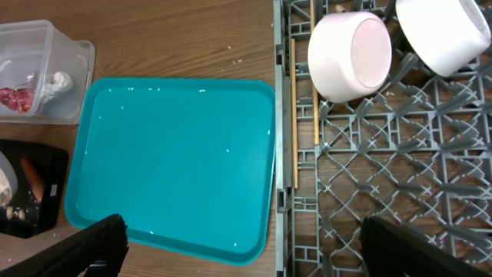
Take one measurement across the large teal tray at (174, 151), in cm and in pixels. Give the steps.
Real span ≈ 30.5 cm
Edges: (162, 248), (182, 79)
Span in the image = √((182 − 162)² + (248 − 79)²) = 170 px
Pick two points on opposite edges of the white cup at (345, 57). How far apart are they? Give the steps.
Real span ≈ 10.7 cm
Edges: (308, 57), (390, 57)
Span in the image = 390 − 308 = 82 px
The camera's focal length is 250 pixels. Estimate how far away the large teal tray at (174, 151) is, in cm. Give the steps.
Depth = focal length × real span / span in the image = 250 × 30.5 / 170 = 44.9 cm
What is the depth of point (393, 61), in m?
0.357
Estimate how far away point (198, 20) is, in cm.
49.7
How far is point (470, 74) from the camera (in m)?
0.339
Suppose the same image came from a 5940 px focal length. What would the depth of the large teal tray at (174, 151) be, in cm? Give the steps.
Depth = focal length × real span / span in the image = 5940 × 30.5 / 170 = 1065.7 cm
